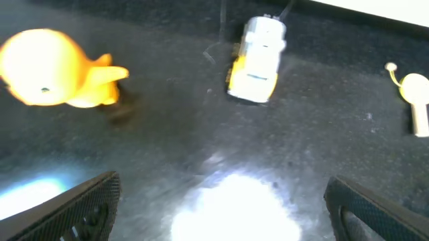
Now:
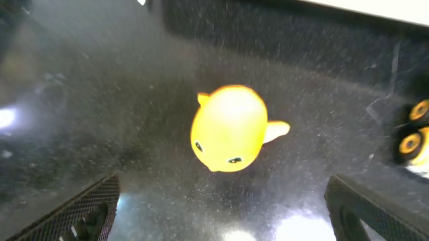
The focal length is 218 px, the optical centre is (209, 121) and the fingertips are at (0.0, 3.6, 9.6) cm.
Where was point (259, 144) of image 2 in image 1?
[76, 78]
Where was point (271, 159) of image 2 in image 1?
[130, 106]
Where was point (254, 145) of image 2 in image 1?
[67, 78]
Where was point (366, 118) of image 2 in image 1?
[204, 61]
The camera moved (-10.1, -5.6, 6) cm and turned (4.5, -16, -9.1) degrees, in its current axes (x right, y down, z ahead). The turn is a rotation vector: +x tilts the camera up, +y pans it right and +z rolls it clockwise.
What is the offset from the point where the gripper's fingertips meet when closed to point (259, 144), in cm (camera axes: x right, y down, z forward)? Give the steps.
Same point in image 1: (76, 78)
Lens distortion: small
With the camera's turn undone = (76, 78) rotated by (-4.5, 16, 9.1) degrees = (156, 86)
Parallax in x = 156 - 259 = -103 px
Pixels from centre = 156 - 209 = -53 px
Depth = (focal length × move right - pixels from centre × move ahead) / parallax = (218 × (-10.1) - (-53) × 6) / (-103) = (-2201.8 - (-318)) / (-103) = -1883.8 / (-103) = 18.3 cm
Right of the camera = (x - centre x) × depth / focal length = (259 - 209) × 18.3 / 218 = 4.2 cm
Down from the camera = (y - centre y) × depth / focal length = (144 - 121) × 18.3 / 218 = 1.9 cm
From the fingertips = (right, down, depth) - fingertips = (4.2, 1.9, 18.3) - (0.0, 3.6, 9.6) = (4.2, -1.7, 8.7) cm
If I closed now, would that point be between the fingertips? no
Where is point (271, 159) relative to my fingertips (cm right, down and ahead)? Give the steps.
Same point in image 1: (130, 106)
Lens distortion: small
With the camera's turn undone = (130, 106) rotated by (-4.5, 16, 9.1) degrees = (196, 117)
Parallax in x = 196 - 271 = -75 px
Pixels from centre = 196 - 209 = -13 px
Depth = (focal length × move right - pixels from centre × move ahead) / parallax = (218 × (-10.1) - (-13) × 6) / (-75) = (-2201.8 - (-78)) / (-75) = -2123.8 / (-75) = 28.3 cm
Right of the camera = (x - centre x) × depth / focal length = (271 - 209) × 28.3 / 218 = 8.0 cm
Down from the camera = (y - centre y) × depth / focal length = (159 - 121) × 28.3 / 218 = 4.9 cm
From the fingertips = (right, down, depth) - fingertips = (8.0, 4.9, 28.3) - (0.0, 3.6, 9.6) = (8.0, 1.3, 18.7) cm
If I closed now, would that point be between the fingertips? no
